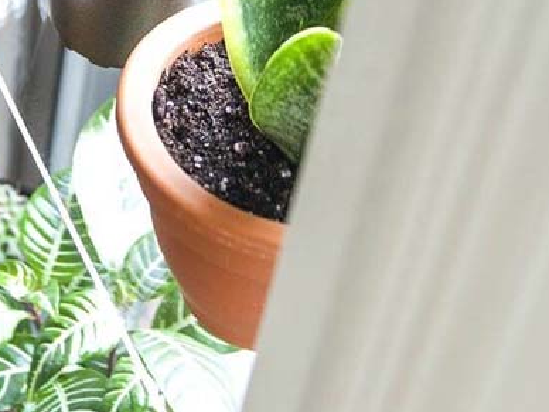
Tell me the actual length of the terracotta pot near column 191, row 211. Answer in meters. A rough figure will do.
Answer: I'd say 0.14m.
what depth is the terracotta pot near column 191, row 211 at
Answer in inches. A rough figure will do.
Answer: 40in from the camera.
